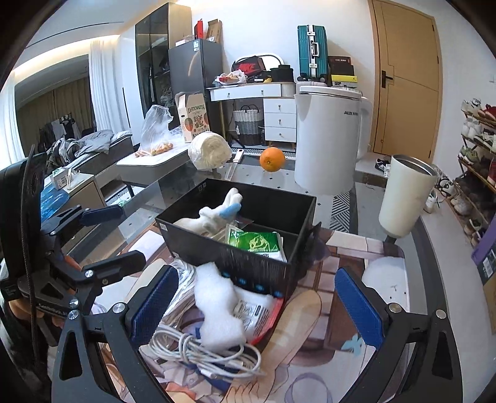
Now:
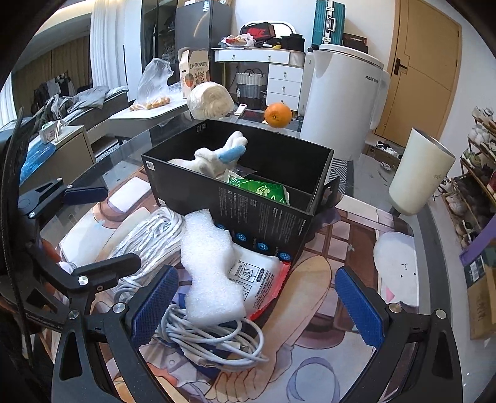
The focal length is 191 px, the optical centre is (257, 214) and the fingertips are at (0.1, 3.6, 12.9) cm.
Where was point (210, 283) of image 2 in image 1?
[218, 318]
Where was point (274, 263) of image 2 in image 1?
[269, 300]
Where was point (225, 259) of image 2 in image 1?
[229, 301]
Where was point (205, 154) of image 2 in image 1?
[207, 213]
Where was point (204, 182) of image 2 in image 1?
[208, 242]
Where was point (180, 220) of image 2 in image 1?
[192, 270]
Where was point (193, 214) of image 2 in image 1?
[202, 267]
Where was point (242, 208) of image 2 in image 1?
[239, 261]
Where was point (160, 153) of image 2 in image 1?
[170, 214]
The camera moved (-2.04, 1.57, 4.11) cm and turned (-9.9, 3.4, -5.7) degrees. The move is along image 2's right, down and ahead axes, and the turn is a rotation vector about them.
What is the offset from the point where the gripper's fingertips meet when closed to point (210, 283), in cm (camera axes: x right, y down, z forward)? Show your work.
In image 1: (218, 318)
Lens distortion: too large to triangulate
Depth ≈ 11.1 cm
Right of the camera ≈ -2.9 cm
Down from the camera ≈ 4.3 cm
Offset = (right, down, depth) - fingertips = (-2.9, 4.3, 11.1) - (0.1, 3.6, 12.9) = (-3.0, 0.7, -1.8) cm
Between the fingers? maybe
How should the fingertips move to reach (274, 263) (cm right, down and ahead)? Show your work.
In image 1: (269, 300)
Lens distortion: small
With the camera's turn undone = (269, 300) rotated by (9.9, -3.4, 5.7) degrees = (251, 263)
Disparity in x = 251 - 274 = -23 px
Pixels from centre = 251 - 257 = -6 px
Depth = (focal length · move right - pixels from centre · move ahead) / disparity = (191 · (-2.04) - (-6) · 4.11) / (-23) = (-389.64 - (-24.66)) / (-23) = -364.98 / (-23) = 15.9 cm
Right of the camera = (x - centre x) · depth / focal length = (274 - 257) · 15.9 / 191 = 1.4 cm
Down from the camera = (y - centre y) · depth / focal length = (263 - 214) · 15.9 / 191 = 4.1 cm
Offset = (right, down, depth) - fingertips = (1.4, 4.1, 15.9) - (0.1, 3.6, 12.9) = (1.3, 0.5, 3.0) cm
Between the fingers? no
